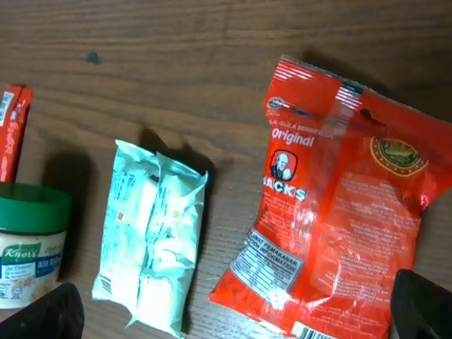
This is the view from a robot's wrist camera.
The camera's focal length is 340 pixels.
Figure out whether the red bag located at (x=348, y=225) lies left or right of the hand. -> right
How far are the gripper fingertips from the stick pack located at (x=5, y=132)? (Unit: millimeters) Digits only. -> 319
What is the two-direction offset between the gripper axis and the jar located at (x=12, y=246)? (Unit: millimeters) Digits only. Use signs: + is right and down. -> -154, 71
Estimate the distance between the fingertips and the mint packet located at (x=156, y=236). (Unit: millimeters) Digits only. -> 147
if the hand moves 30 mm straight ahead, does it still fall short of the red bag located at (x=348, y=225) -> Yes.
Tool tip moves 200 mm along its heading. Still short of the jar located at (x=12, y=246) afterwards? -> No.
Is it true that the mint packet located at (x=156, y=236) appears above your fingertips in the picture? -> Yes.
